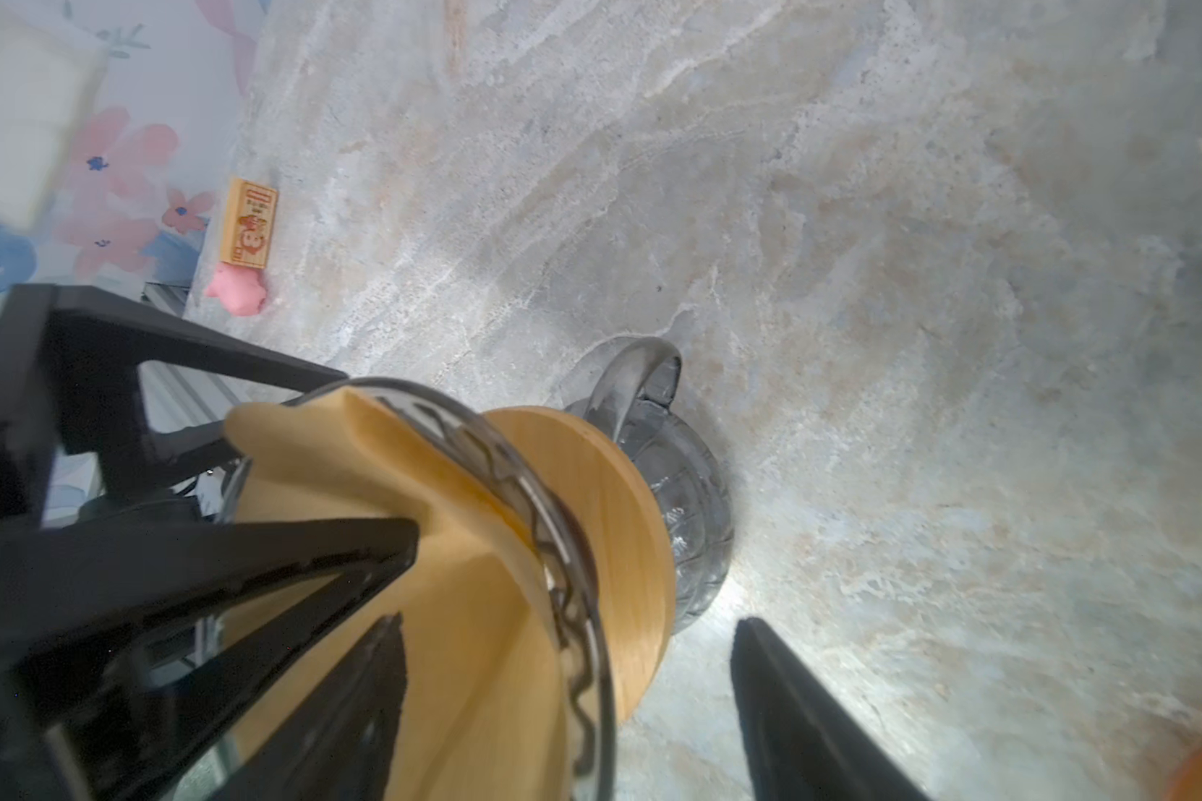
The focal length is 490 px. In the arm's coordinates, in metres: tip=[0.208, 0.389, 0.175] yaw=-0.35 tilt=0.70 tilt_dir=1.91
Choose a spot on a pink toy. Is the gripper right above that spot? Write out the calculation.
Pink toy: pixel (237, 284)
Spot straight below the gripper: (646, 564)
Offset right in the image: about -0.357 m
Offset up in the image: about 0.125 m
Image right, in the arm's axes = (cos(yaw), sin(yaw)) = (cos(-0.35), sin(-0.35)) = (0.939, -0.343)
Image up, in the arm's axes = (-sin(yaw), cos(yaw)) = (0.343, 0.939)
Move = offset right * image right + offset up * image up = -0.357 * (0.939, -0.343) + 0.125 * (0.343, 0.939) = (-0.292, 0.240) m
New position = tip + move = (0.208, 0.389) + (-0.292, 0.240) = (-0.084, 0.629) m
Length of the move = sqrt((-0.292)^2 + 0.240^2) = 0.378 m
Lined up (within 0.02 m)? 0.378 >= 0.02, so no
